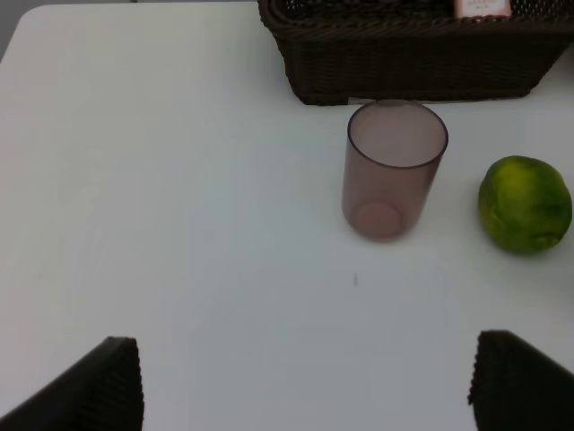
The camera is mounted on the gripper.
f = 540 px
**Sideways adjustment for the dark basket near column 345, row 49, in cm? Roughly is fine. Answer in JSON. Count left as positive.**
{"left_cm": -5}

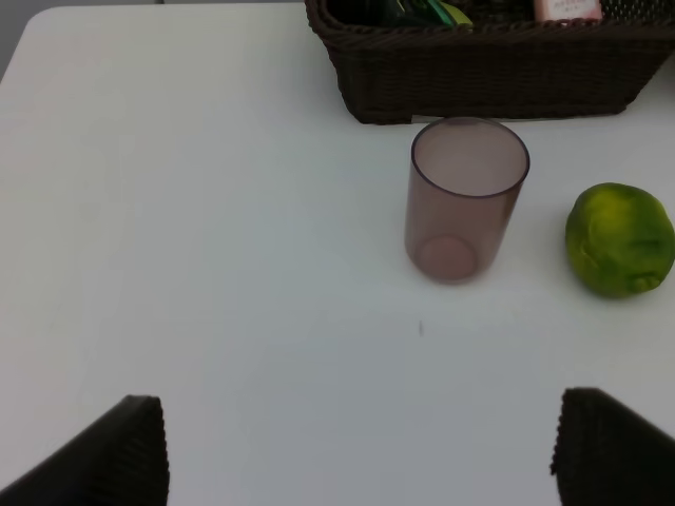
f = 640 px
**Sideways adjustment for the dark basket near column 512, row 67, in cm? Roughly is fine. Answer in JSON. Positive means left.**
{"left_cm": -12}

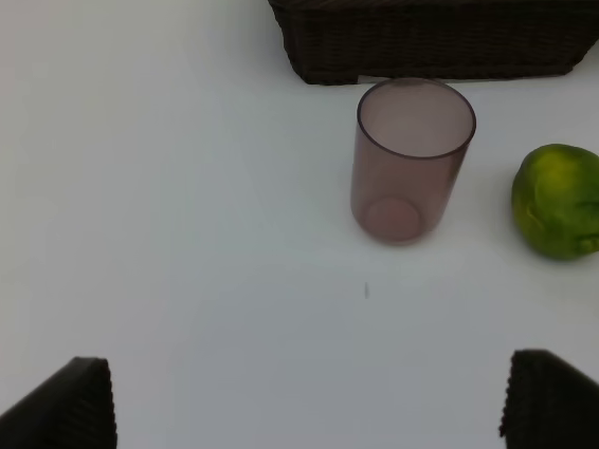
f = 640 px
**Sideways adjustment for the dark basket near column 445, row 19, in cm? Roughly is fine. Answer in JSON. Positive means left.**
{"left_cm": -11}

